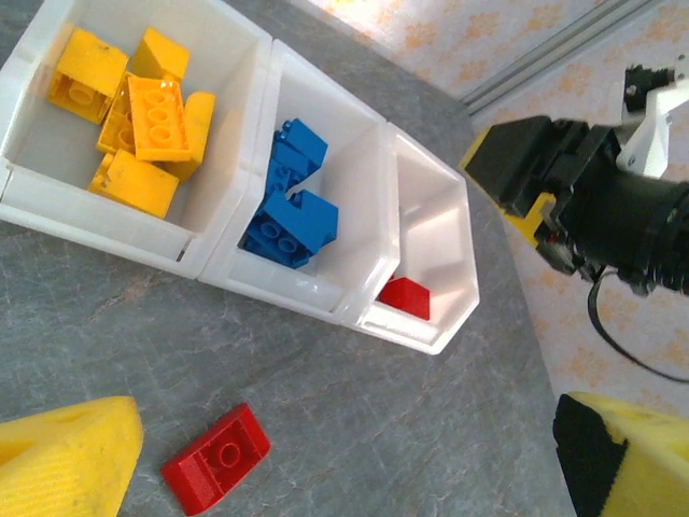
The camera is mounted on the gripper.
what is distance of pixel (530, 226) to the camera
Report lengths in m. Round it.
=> 0.28 meters
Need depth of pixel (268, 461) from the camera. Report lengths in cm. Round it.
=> 29 centimeters
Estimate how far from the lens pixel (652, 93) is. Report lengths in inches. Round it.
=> 10 inches
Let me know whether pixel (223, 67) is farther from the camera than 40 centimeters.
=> no
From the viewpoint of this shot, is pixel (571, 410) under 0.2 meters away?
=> yes
